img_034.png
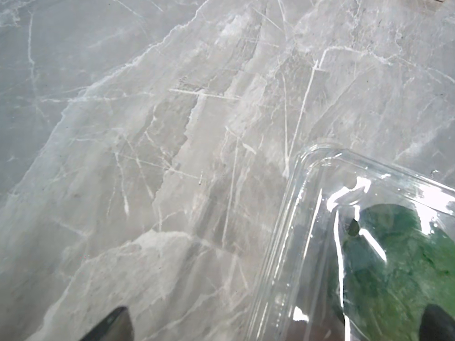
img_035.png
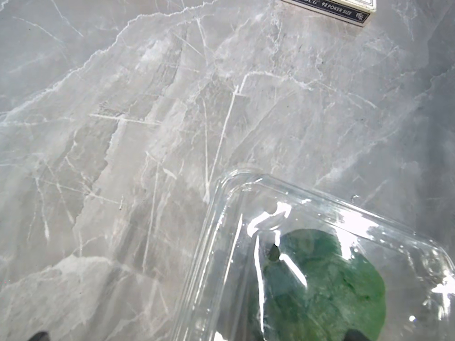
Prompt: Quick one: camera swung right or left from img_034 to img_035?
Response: right

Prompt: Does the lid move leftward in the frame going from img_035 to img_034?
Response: no

